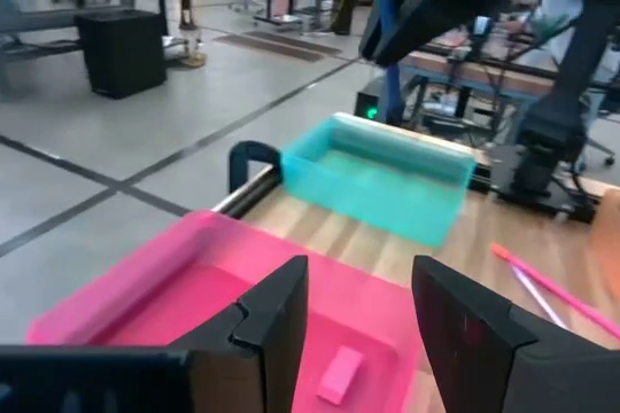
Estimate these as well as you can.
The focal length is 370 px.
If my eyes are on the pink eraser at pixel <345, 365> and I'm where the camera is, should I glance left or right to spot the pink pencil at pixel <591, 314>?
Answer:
right
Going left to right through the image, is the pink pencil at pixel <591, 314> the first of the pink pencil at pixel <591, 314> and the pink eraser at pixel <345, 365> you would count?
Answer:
no
